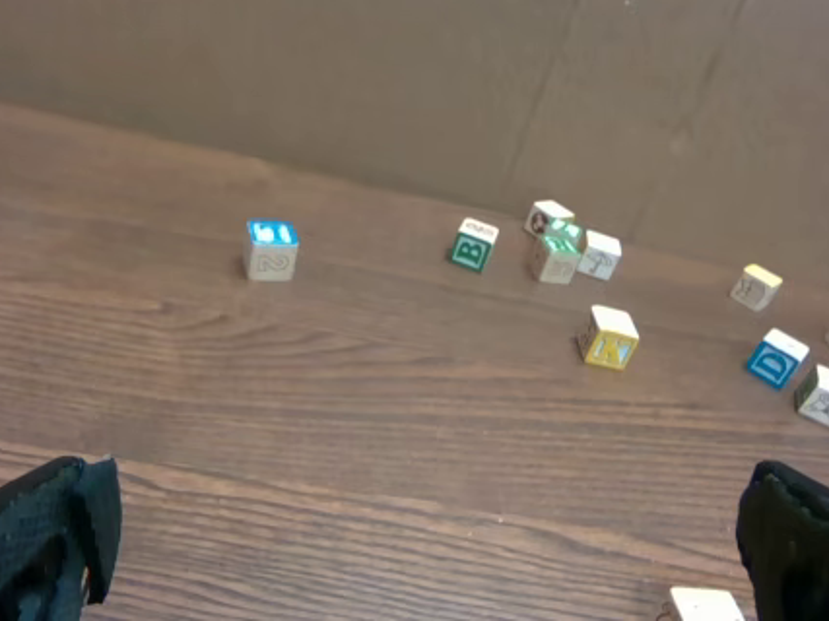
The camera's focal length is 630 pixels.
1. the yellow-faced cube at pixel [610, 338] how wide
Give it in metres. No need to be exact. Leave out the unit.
0.04
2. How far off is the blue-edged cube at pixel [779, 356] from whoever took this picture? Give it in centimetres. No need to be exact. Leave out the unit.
48
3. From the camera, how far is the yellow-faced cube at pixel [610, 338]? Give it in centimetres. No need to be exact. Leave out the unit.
44
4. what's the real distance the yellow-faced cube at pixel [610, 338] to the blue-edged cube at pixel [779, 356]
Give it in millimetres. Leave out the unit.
148
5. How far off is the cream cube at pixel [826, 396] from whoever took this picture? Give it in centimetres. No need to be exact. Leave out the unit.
45
